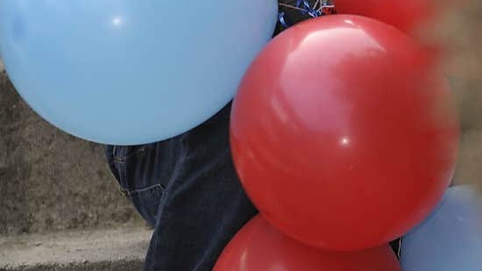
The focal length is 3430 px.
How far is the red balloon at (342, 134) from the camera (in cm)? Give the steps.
Endpoints: (342, 16), (342, 252)
Physical size ≈ 16.6 cm
Size in the image = 252 − 16 = 236 px
Distance from the camera = focal length × physical size ÷ size in the image = 3430 × 16.6 ÷ 236 = 241.3 cm
